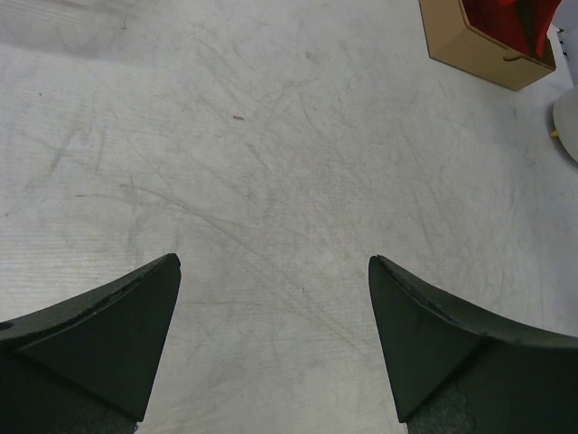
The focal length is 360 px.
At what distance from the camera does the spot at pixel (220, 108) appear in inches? 12.9 in
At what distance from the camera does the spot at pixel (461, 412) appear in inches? 2.8 in
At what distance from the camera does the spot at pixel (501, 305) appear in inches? 17.2 in
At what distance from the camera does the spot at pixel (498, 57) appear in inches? 19.7 in
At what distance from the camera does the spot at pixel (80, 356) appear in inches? 3.1 in
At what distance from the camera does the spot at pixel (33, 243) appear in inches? 9.4 in
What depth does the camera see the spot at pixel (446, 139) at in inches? 18.5 in
